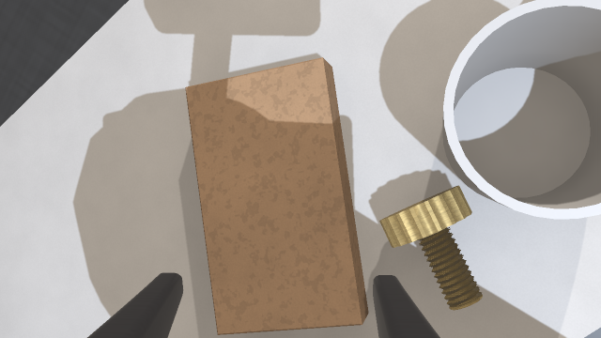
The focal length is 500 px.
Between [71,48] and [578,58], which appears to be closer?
[578,58]

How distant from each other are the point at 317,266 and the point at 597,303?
4.92 inches

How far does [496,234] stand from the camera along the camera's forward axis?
0.235 meters

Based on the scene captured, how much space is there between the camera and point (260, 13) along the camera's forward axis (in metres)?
0.269

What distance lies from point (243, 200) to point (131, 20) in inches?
5.13

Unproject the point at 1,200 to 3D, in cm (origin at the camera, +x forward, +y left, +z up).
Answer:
(31.3, 18.6, -2.0)

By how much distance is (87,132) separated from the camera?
11.68 inches

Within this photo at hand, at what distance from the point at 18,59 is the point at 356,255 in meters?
0.240

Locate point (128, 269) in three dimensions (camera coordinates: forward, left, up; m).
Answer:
(0.288, 0.098, -0.058)

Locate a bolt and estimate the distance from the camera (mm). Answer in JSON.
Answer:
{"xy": [438, 242], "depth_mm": 218}

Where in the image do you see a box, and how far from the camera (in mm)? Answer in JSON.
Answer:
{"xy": [276, 201], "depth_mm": 241}

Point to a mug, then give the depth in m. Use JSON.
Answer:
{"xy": [531, 110], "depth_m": 0.228}

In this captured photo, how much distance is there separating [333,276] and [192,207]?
0.092 m

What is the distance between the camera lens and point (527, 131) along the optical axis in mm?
229

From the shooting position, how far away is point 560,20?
160 mm

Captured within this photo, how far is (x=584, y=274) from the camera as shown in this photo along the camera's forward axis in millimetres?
225

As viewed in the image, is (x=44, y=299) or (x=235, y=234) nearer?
(x=235, y=234)

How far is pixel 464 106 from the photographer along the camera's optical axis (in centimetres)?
23.6

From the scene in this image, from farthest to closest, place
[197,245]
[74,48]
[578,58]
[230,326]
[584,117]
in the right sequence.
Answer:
1. [74,48]
2. [197,245]
3. [230,326]
4. [584,117]
5. [578,58]

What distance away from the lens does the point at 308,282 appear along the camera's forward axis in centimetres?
23.6
